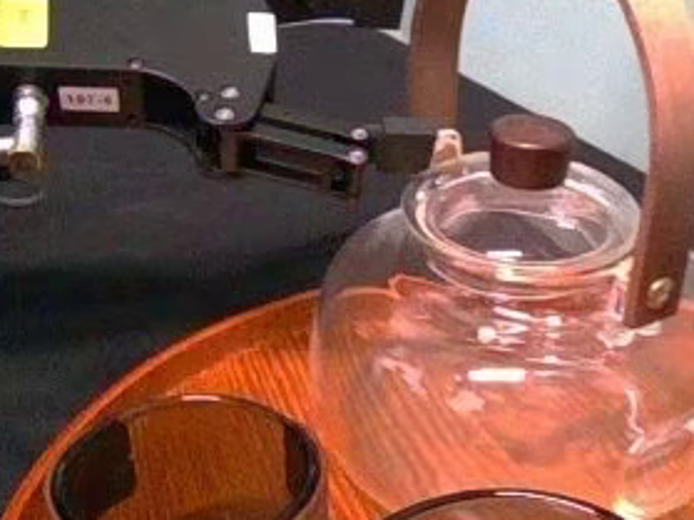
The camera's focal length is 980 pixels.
I want to know how far the spot at (x=304, y=272) is from the camera. Roughly is fine.
Its depth is about 481 millimetres.
At what distance from the camera does the spot at (x=90, y=26) appear? Roughly is fine.
About 337 millimetres.
Is the distance from the camera to the spot at (x=50, y=153) greater than the distance to the spot at (x=555, y=434)?
yes
